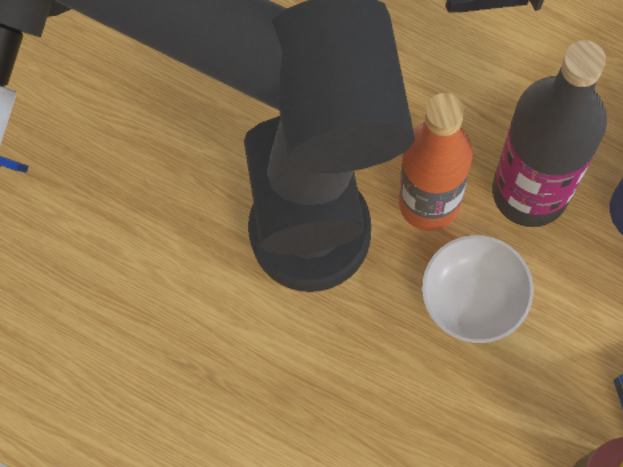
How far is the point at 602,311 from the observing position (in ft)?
3.73

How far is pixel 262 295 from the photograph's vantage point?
1.16 metres

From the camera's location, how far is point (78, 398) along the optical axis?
3.720 ft

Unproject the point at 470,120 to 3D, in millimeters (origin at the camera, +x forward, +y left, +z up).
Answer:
(1197, -157, 112)

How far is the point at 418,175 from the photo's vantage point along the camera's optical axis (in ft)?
3.39

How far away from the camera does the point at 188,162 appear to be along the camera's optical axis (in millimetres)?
1196

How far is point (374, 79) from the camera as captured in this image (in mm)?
802

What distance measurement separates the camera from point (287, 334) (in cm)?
114.3

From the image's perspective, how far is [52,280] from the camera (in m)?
1.17

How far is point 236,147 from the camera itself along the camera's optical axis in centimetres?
119.9
